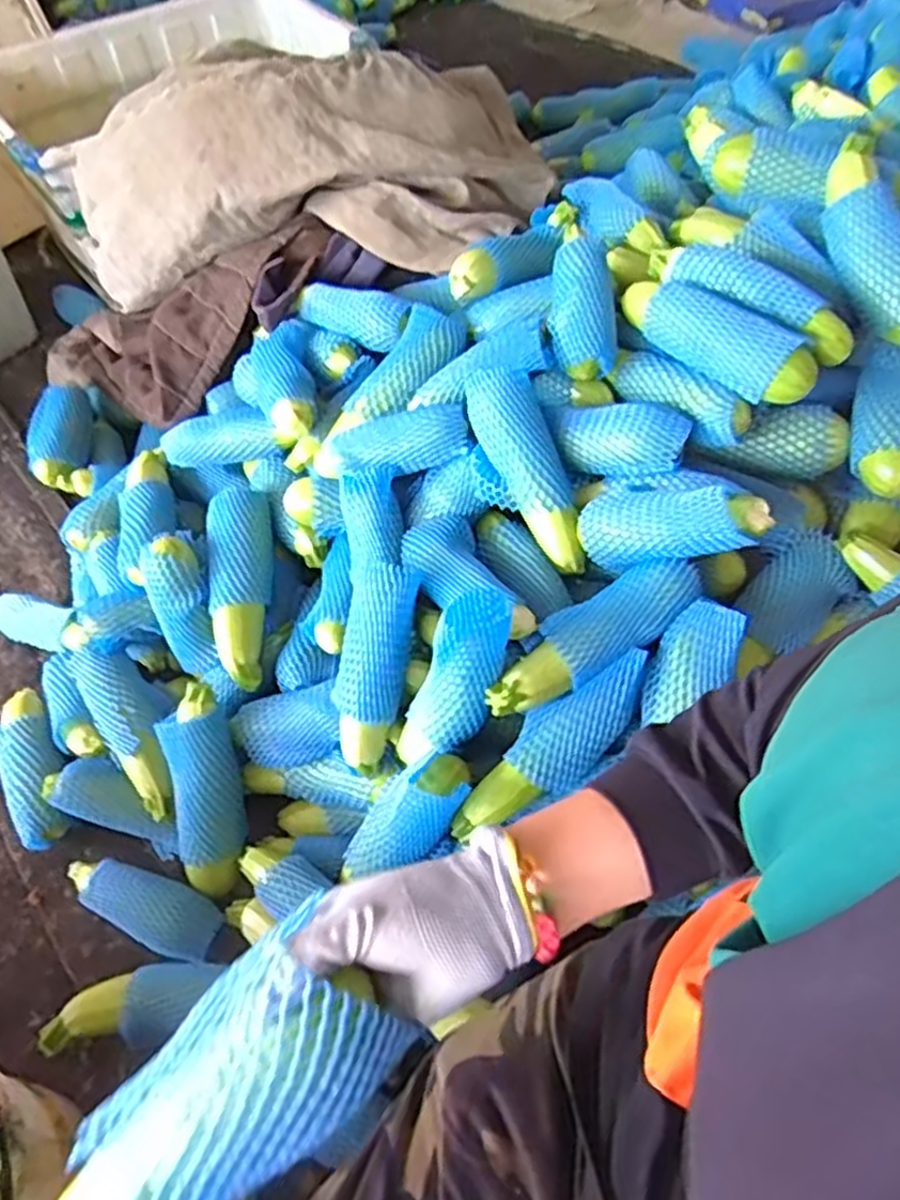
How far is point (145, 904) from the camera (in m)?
0.870
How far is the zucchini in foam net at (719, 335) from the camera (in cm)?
82.4
